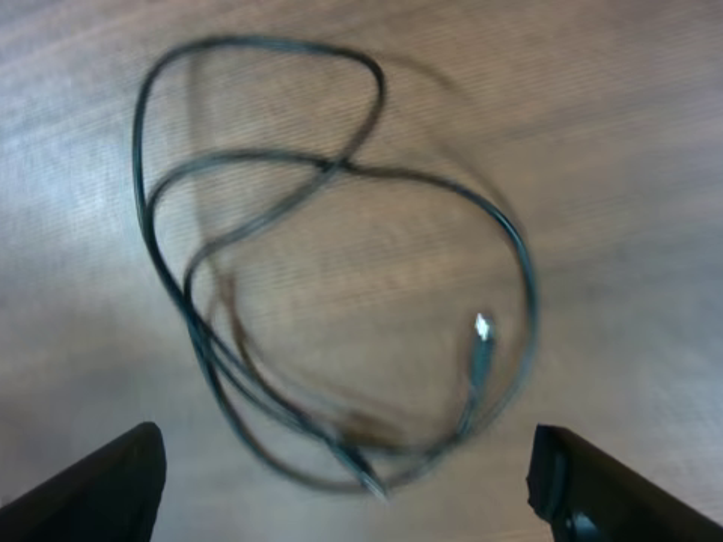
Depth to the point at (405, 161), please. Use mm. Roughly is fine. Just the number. 198
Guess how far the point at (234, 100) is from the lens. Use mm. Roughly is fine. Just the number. 198
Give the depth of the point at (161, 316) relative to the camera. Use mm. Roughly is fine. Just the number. 226
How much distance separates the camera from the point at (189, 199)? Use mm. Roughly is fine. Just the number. 210
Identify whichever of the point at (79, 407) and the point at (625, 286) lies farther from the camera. point at (79, 407)
